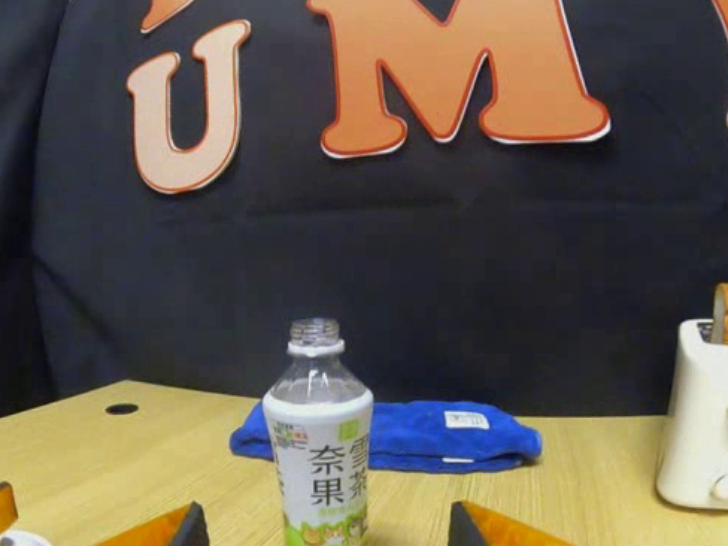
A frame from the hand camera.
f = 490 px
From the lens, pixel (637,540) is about 0.248 meters away.
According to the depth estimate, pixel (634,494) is 0.311 meters from the camera.
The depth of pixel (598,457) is 0.387 meters.
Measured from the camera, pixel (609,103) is 0.438 meters away.
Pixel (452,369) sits 0.549 meters from the camera.
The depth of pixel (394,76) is 0.529 meters.
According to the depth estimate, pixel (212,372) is 0.684 meters from the camera.
